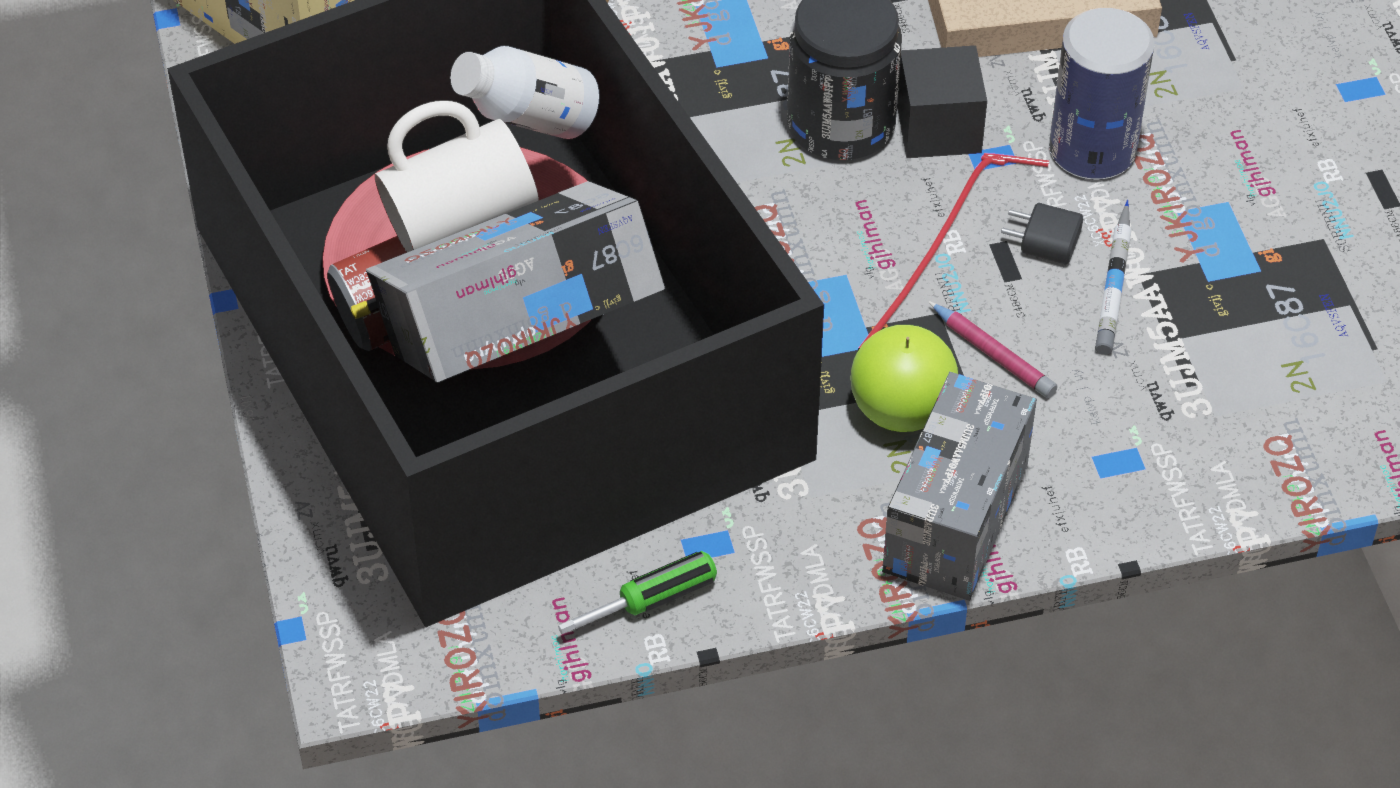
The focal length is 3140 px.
The 3D distance between the jar at (843, 76) and the screwdriver at (655, 588) comes to forty-three centimetres.
From the look of it, the box at (958, 485) is two hundred eight centimetres from the camera.
The straight-line distance between the marker at (997, 351) and the point at (1042, 143) is twenty-two centimetres.
The estimated depth of the screwdriver at (655, 588) from the camera is two hundred nine centimetres.
The point at (474, 527) has a depth from the camera of two hundred four centimetres.
From the lens, the point at (573, 628) is about two hundred nine centimetres away.
